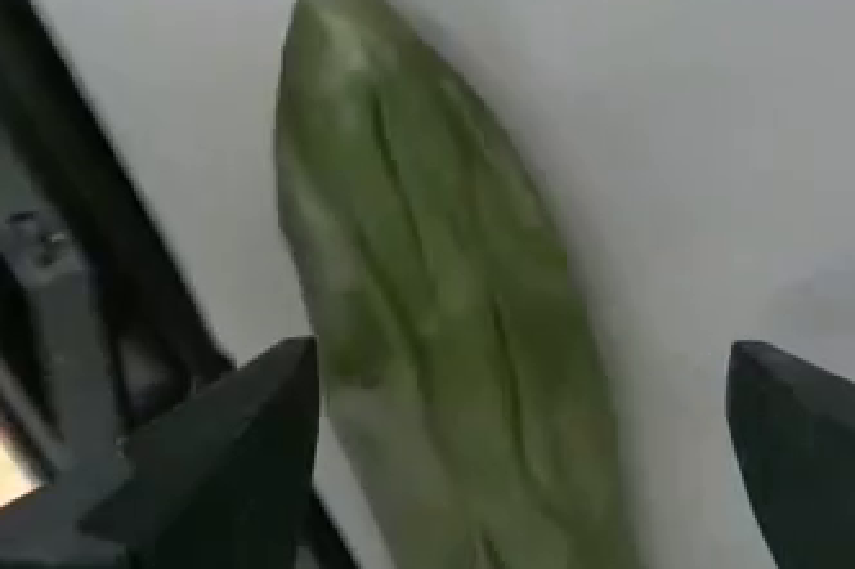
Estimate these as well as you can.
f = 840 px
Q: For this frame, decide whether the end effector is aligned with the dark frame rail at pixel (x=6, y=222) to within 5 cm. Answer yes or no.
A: no
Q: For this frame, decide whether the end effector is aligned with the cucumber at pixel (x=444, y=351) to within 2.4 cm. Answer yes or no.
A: yes
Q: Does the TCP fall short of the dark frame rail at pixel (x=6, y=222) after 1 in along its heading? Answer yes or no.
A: yes
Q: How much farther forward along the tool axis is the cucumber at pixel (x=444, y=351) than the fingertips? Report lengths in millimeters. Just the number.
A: 8
